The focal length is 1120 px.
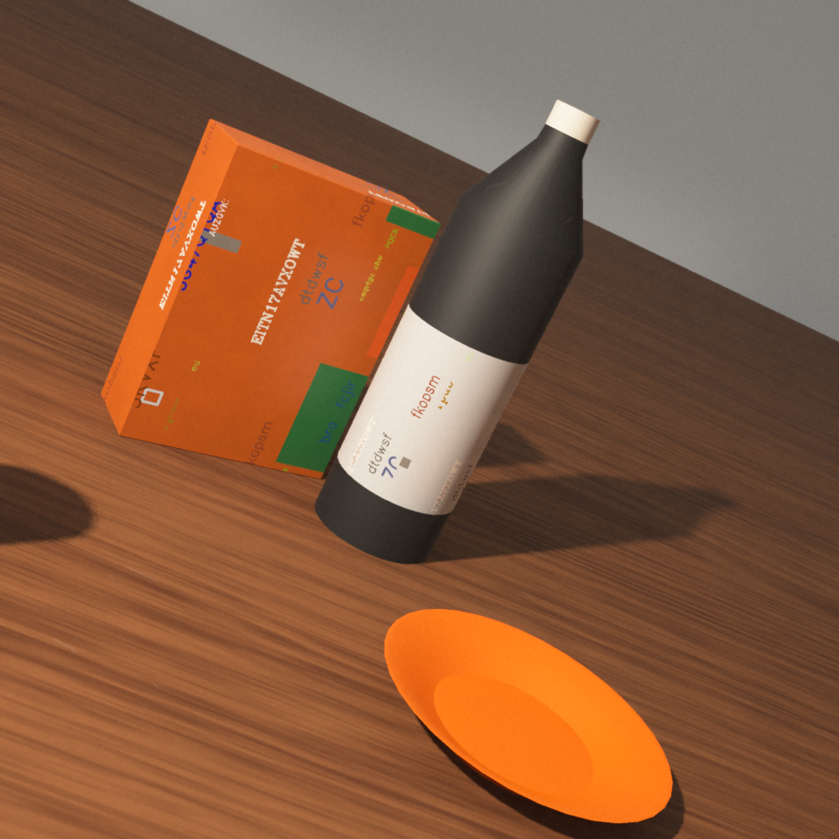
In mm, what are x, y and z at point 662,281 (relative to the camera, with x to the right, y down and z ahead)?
(815, -463, 3745)

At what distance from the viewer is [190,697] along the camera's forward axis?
511 millimetres

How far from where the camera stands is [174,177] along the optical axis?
1608 mm

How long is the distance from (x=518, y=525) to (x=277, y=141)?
1.81m

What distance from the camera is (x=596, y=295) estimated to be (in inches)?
101.44

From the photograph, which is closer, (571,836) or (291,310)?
(571,836)

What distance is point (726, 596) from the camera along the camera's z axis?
3.256 ft

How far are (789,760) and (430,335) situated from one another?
36.8 centimetres

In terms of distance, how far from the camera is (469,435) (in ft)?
2.37

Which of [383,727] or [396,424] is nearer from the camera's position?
[383,727]

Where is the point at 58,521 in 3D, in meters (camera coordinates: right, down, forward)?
(-0.194, 0.055, 0.600)

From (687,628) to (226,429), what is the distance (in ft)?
1.29

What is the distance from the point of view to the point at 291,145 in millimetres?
2576

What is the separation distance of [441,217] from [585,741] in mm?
2082

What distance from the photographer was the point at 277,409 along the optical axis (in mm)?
774

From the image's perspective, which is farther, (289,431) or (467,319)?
(289,431)

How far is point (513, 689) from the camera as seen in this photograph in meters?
0.65
